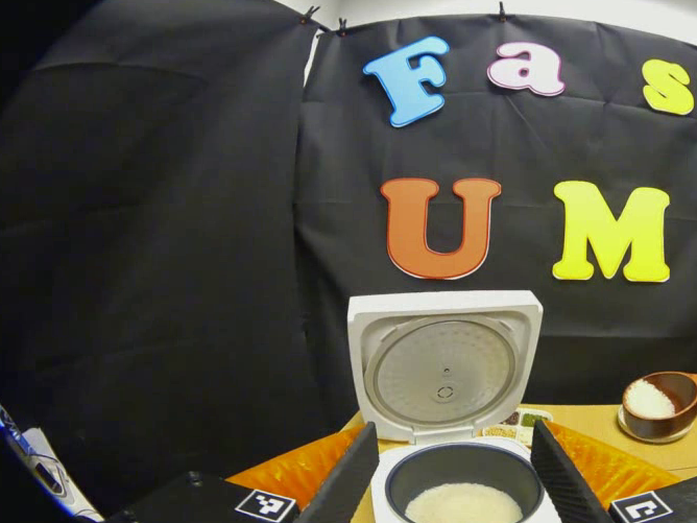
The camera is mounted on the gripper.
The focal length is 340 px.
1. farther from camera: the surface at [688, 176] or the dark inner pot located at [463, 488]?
Probably the surface at [688, 176].
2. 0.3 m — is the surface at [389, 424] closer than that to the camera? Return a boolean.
False
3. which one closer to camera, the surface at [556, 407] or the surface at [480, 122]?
Looks like the surface at [556, 407].
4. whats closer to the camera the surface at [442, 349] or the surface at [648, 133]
The surface at [442, 349] is closer to the camera.
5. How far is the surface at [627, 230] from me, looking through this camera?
It's roughly 0.597 m from the lens.
